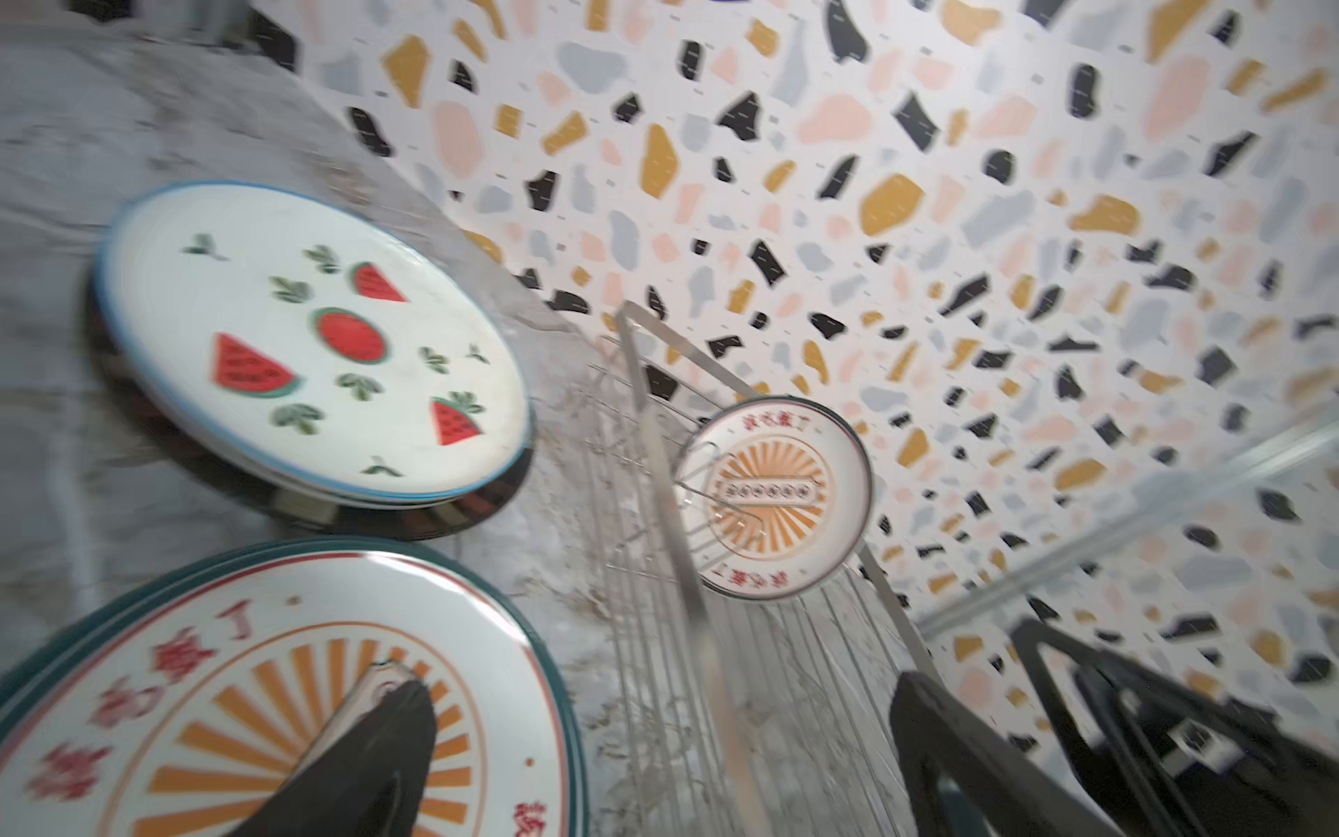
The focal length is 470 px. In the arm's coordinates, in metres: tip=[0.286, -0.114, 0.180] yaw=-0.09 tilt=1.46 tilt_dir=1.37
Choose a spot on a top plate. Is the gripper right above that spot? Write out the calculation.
Top plate: pixel (304, 341)
Spot straight below the gripper: below the picture
Error right in the picture ≈ -0.131 m
Error up in the picture ≈ 0.188 m
Picture right, in the arm's axes = (cos(yaw), sin(yaw)) = (cos(-0.09), sin(-0.09)) = (0.996, -0.090)
Picture up, in the arm's axes = (-sin(yaw), cos(yaw)) = (0.090, 0.996)
Move = error right × picture right + error up × picture up = -0.131 × (0.996, -0.090) + 0.188 × (0.090, 0.996) = (-0.114, 0.199) m
New position = tip + move = (0.286, -0.114) + (-0.114, 0.199) = (0.172, 0.085) m
Distance to move = √((-0.114)² + 0.199²) = 0.229 m
Lined up (within 0.02 m)? 0.229 ≥ 0.02, so no
